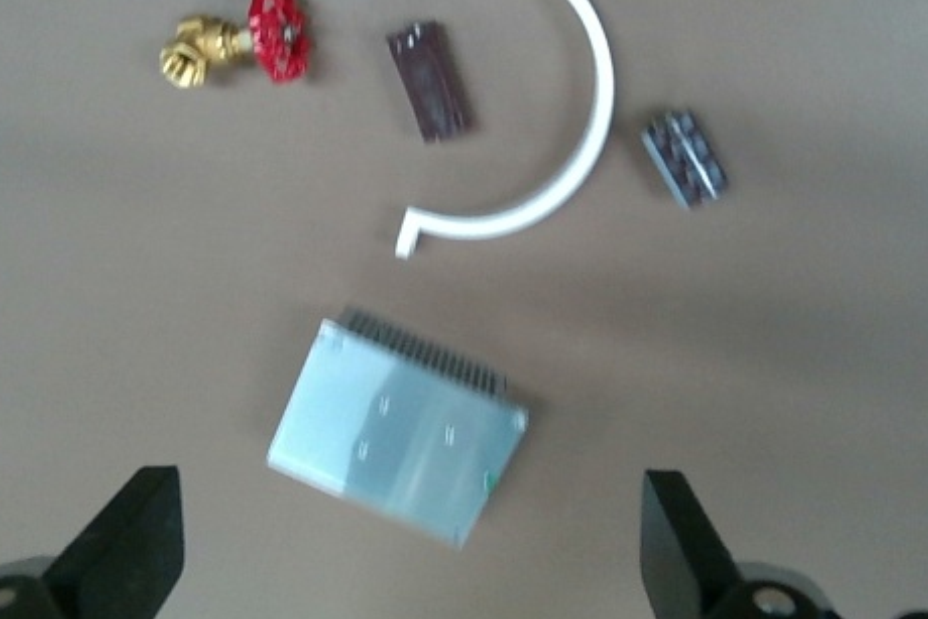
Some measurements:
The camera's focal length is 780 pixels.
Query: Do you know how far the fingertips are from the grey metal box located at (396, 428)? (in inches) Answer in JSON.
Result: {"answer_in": 11.8}
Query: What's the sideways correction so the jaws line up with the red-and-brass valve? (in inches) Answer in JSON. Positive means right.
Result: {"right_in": -4.2}
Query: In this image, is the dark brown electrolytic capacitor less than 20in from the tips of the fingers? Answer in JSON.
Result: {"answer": true}
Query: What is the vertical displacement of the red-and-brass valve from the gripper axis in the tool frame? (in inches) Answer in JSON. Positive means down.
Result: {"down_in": -5.1}
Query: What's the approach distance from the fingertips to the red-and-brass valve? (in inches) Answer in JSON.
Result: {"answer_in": 10.4}
